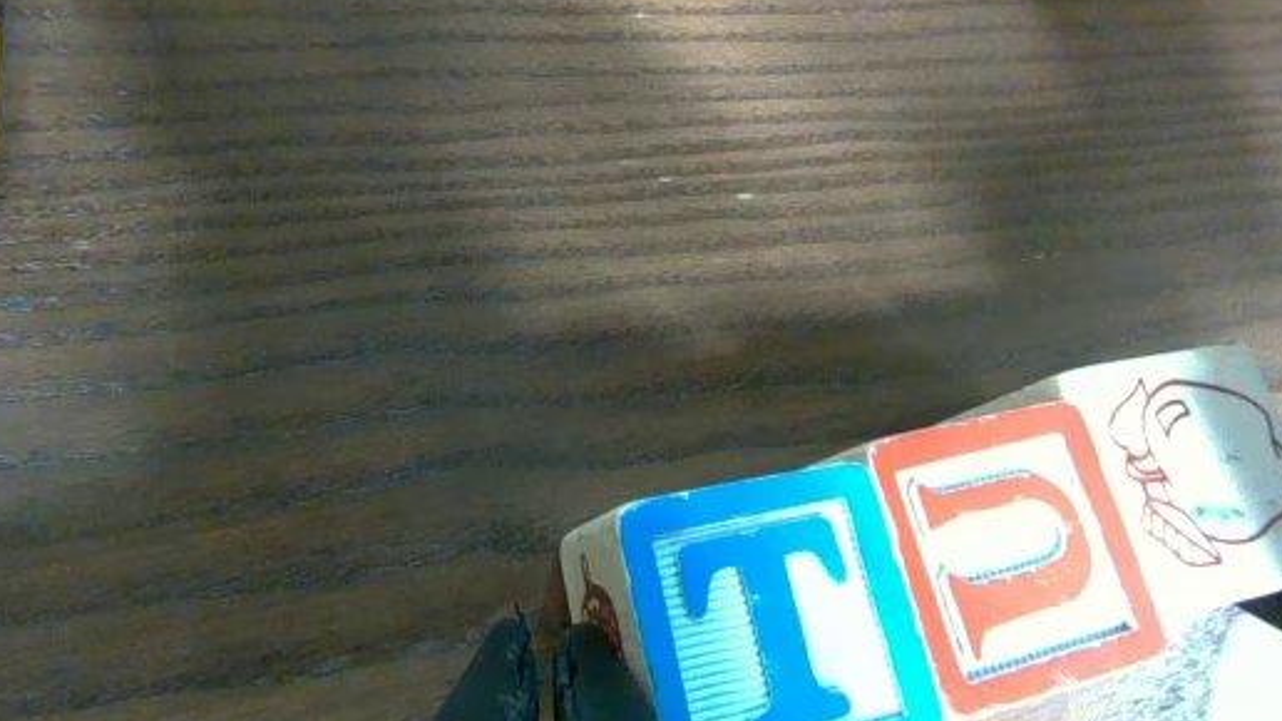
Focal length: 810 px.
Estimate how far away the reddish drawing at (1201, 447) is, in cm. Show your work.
Real size ≈ 2.0 cm
Endpoints: (1178, 381), (1235, 543)
Apparent size = √((1235 − 1178)² + (543 − 381)²) = 172 px
Distance = focal length × real size ÷ apparent size = 810 × 2.0 ÷ 172 = 9.4 cm
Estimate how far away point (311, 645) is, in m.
0.098
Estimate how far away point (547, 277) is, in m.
0.114
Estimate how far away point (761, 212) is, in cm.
12.6
